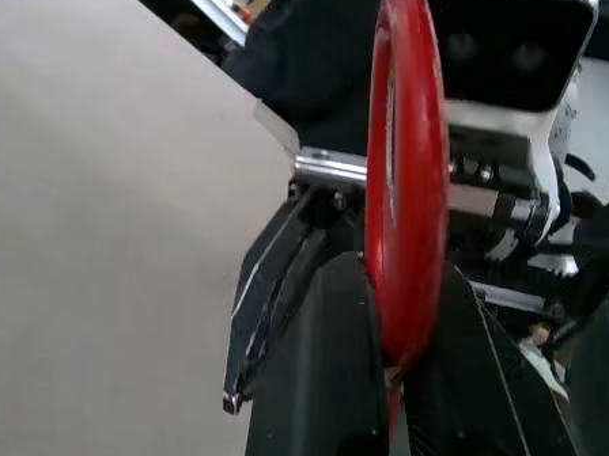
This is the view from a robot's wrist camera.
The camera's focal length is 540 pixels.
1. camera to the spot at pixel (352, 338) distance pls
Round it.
From the look of it, the spot at pixel (352, 338) is 7 cm from the camera.
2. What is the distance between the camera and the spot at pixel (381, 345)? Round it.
From the look of it, the spot at pixel (381, 345) is 7 cm from the camera.
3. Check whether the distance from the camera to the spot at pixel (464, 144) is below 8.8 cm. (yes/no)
no
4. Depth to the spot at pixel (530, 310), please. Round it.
The spot at pixel (530, 310) has a depth from the camera of 14 cm.
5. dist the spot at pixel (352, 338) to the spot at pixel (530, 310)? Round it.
The Euclidean distance from the spot at pixel (352, 338) to the spot at pixel (530, 310) measures 10 cm.
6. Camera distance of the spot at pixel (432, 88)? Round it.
The distance between the lens and the spot at pixel (432, 88) is 6 cm.
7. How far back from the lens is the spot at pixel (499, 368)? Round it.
The camera sees the spot at pixel (499, 368) at a depth of 6 cm.
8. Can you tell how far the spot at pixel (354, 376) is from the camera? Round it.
The spot at pixel (354, 376) appears at a camera distance of 6 cm.
